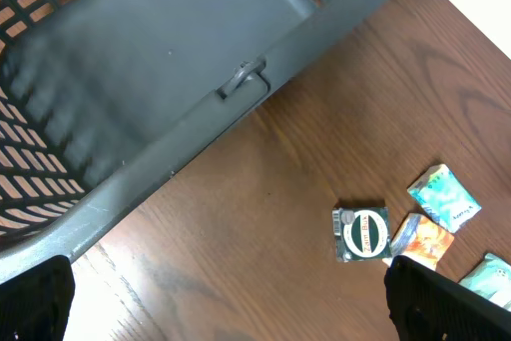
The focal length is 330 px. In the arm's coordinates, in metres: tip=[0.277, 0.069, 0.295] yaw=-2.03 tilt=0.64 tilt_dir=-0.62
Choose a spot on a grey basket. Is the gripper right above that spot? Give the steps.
Grey basket: at (63, 110)
Spot straight below the gripper: (195, 232)
Gap right in the image ≈ -0.157 m
Gap up in the image ≈ 0.135 m
Image right, in the arm's axes = (cos(yaw), sin(yaw)) = (cos(-2.03), sin(-2.03)) = (-0.443, -0.896)
Image up, in the arm's axes = (-sin(yaw), cos(yaw)) = (0.896, -0.443)
Move = gap right × image right + gap up × image up = -0.157 × (-0.443, -0.896) + 0.135 × (0.896, -0.443) = (0.191, 0.081) m
Goal = tip + move = (0.277, 0.069) + (0.191, 0.081) = (0.468, 0.150) m
Length of the move = √(0.191² + 0.081²) = 0.207 m
Lined up (within 0.02 m)? 0.207 ≥ 0.02, so no
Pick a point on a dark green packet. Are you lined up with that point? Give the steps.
Dark green packet: at (360, 224)
Spot straight below the gripper: (195, 232)
Gap right in the image ≈ 0.197 m
Gap up in the image ≈ 0.012 m
Image right, in the arm's axes = (cos(yaw), sin(yaw)) = (cos(-2.03), sin(-2.03)) = (-0.443, -0.896)
Image up, in the arm's axes = (-sin(yaw), cos(yaw)) = (0.896, -0.443)
Move = gap right × image right + gap up × image up = 0.197 × (-0.443, -0.896) + 0.012 × (0.896, -0.443) = (-0.077, -0.182) m
Goal = tip + move = (0.277, 0.069) + (-0.077, -0.182) = (0.200, -0.113) m
Length of the move = √((-0.077)² + (-0.182)²) = 0.198 m
Lined up (within 0.02 m)? 0.198 ≥ 0.02, so no
